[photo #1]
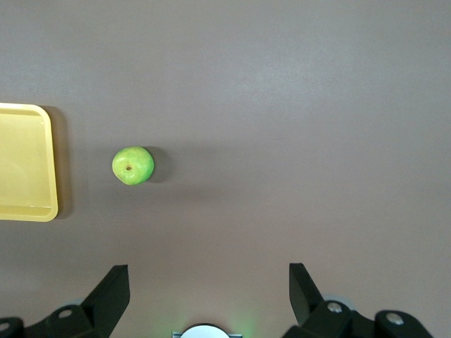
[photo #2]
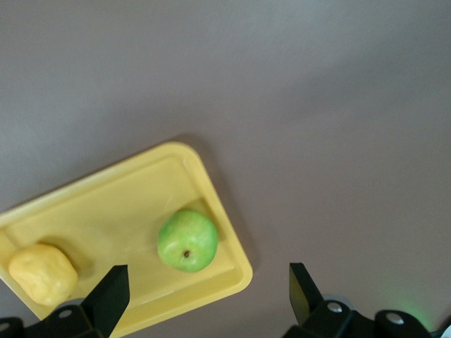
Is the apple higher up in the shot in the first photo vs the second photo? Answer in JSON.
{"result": "yes"}
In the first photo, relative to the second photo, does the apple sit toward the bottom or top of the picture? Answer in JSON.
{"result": "top"}
